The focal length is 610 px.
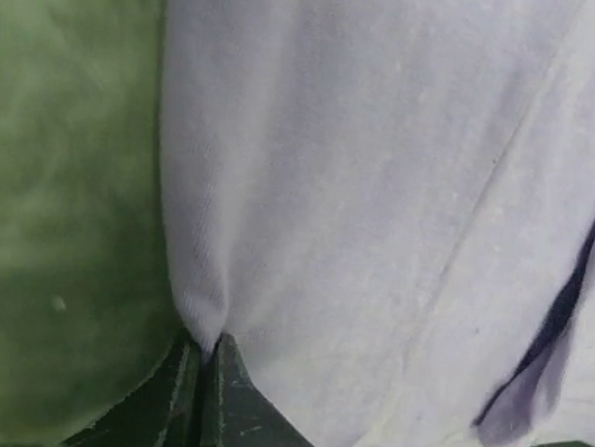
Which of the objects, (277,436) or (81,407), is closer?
(277,436)

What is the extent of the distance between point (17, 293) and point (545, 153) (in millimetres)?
158

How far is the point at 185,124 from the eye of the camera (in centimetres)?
12.6

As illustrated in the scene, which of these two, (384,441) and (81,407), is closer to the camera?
(81,407)

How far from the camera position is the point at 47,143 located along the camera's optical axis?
11.3cm

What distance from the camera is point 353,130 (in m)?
0.15

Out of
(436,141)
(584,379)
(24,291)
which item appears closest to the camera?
(24,291)

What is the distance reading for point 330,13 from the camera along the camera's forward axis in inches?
5.33

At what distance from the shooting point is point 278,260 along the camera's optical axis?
0.519ft

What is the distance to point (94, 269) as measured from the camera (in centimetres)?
13.0

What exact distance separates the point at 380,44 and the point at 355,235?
1.99 inches

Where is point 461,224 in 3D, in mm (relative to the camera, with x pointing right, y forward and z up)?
(49, 192, -1)

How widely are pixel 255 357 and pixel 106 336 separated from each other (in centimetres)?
4.6

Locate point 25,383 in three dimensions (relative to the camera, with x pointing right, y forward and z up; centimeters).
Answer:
(-6.2, 13.3, -3.7)

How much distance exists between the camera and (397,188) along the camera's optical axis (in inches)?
6.74

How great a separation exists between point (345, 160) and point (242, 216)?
3.1 centimetres

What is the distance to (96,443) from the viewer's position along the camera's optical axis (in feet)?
0.25

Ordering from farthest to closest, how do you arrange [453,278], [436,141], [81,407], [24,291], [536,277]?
[536,277] > [453,278] > [436,141] > [81,407] > [24,291]

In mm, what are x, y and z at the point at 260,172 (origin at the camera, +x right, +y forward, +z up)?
(-9, 143, 12)

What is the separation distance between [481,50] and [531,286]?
98mm

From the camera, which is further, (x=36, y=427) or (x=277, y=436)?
(x=36, y=427)

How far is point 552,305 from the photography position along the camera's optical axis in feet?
0.78

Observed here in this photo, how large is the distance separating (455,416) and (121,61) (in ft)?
0.63
